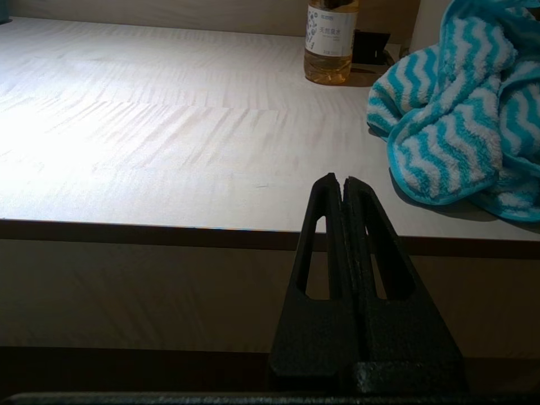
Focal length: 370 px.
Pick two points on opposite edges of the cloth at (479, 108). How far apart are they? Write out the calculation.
True size ~ 19.1 cm
Endpoints: (441, 25), (532, 221)
Apparent size = sqrt((532 - 441)**2 + (221 - 25)**2) = 216 px
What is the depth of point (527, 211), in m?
0.30
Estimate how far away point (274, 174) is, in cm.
32.5
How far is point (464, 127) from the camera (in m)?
0.29
